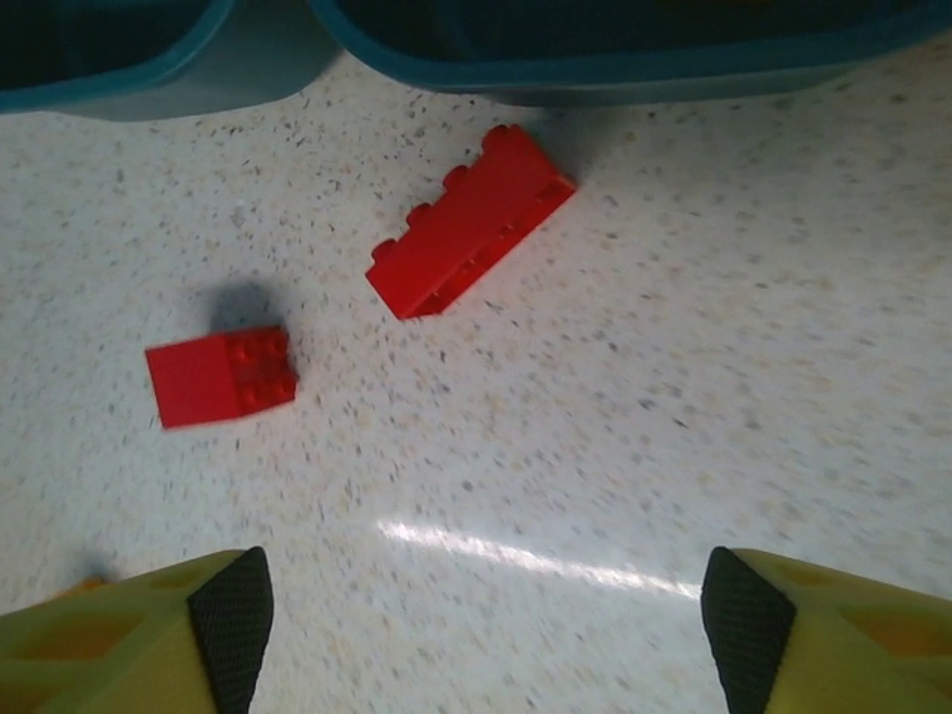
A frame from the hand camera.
the small red brick at pixel (x=223, y=375) distance (gripper tips): 14.6 centimetres
the long red brick at pixel (x=469, y=223) in-plane fingertip correction: 0.4 centimetres to the left, 3.4 centimetres up
the long red brick at pixel (x=469, y=223) ahead of fingertips along the gripper's pointing direction: 9.8 centimetres
